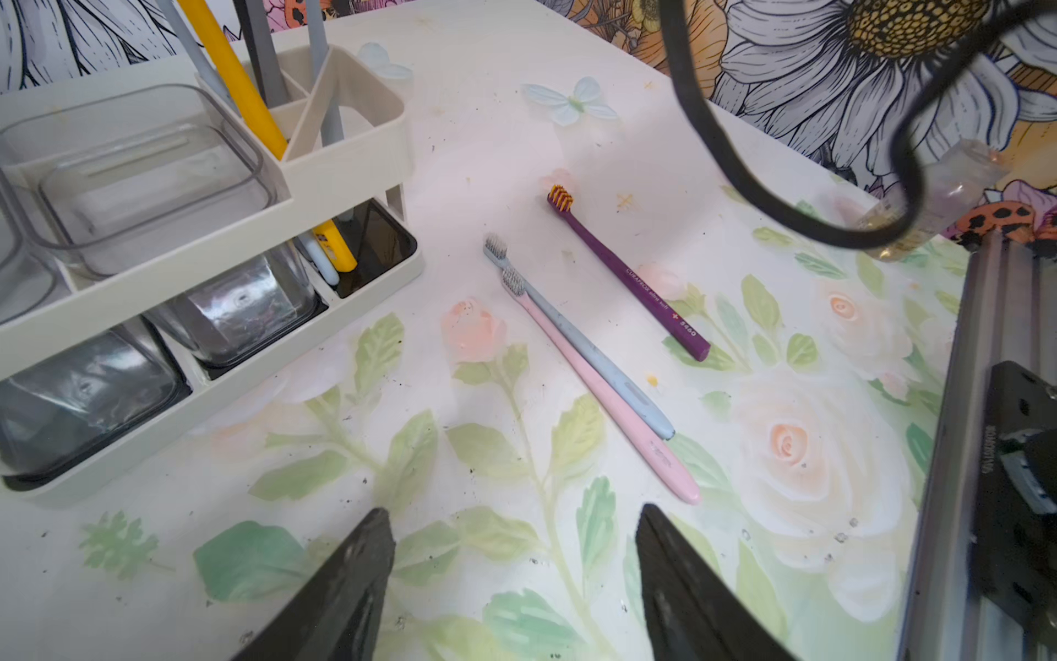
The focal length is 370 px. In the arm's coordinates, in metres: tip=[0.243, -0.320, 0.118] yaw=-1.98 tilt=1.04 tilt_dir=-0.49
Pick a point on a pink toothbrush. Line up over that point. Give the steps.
Pink toothbrush: pixel (658, 458)
Going straight down, the gripper lands at: (487, 552)
Gap right in the image: about 0.102 m
Gap up in the image: about 0.046 m
Image right, in the arm's axes = (cos(yaw), sin(yaw)) = (cos(-1.98), sin(-1.98)) = (-0.398, -0.917)
Image up, in the arm's axes = (-sin(yaw), cos(yaw)) = (0.917, -0.398)
Move = gap right * image right + gap up * image up = 0.102 * (-0.398, -0.917) + 0.046 * (0.917, -0.398) = (0.002, -0.112) m
Goal = tip + move = (0.243, -0.320) + (0.002, -0.112) = (0.245, -0.432) m
Distance to move = sqrt(0.002^2 + (-0.112)^2) = 0.112 m
Already lined up (within 0.02 m)? 0.112 >= 0.02, so no
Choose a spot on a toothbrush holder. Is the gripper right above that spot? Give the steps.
Toothbrush holder: pixel (343, 166)
Going straight down, the gripper lands at: (487, 552)
Gap right in the image: about -0.081 m
Gap up in the image: about 0.144 m
Image right, in the arm's axes = (cos(yaw), sin(yaw)) = (cos(-1.98), sin(-1.98)) = (-0.398, -0.917)
Image up, in the arm's axes = (-sin(yaw), cos(yaw)) = (0.917, -0.398)
Move = gap right * image right + gap up * image up = -0.081 * (-0.398, -0.917) + 0.144 * (0.917, -0.398) = (0.164, 0.017) m
Goal = tip + move = (0.243, -0.320) + (0.164, 0.017) = (0.407, -0.303) m
Distance to move = sqrt(0.164^2 + 0.017^2) = 0.165 m
Lined up (within 0.02 m)? 0.165 >= 0.02, so no
